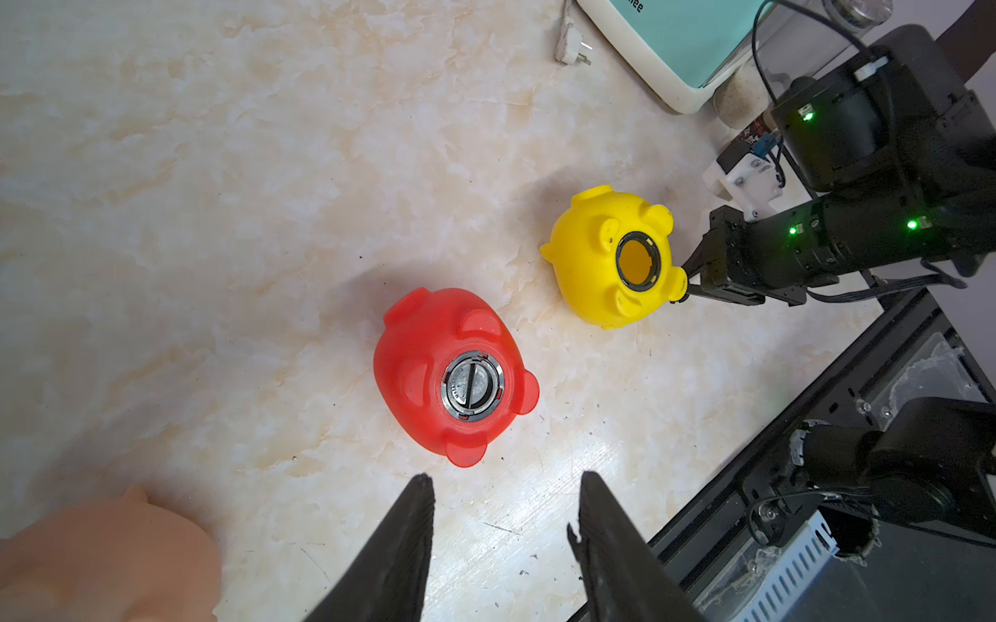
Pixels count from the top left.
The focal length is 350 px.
Question: Determine the physical width of the yellow piggy bank near (x=607, y=251).
Answer: 0.105 meters

Question: will need to grip the red piggy bank near (x=454, y=381), how wide is it
Answer: 0.114 meters

Question: Could you check which is nearer to the camera, the yellow piggy bank near (x=607, y=251) or the red piggy bank near (x=454, y=381)?
Answer: The red piggy bank

